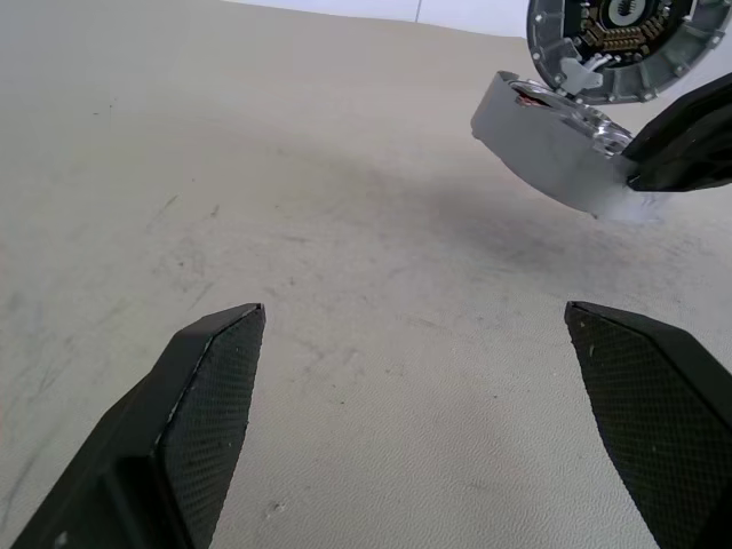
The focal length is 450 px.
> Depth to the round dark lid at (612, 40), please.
182 mm.
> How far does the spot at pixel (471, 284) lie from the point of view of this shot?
203 mm.
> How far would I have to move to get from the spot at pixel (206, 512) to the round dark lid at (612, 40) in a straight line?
215 mm.
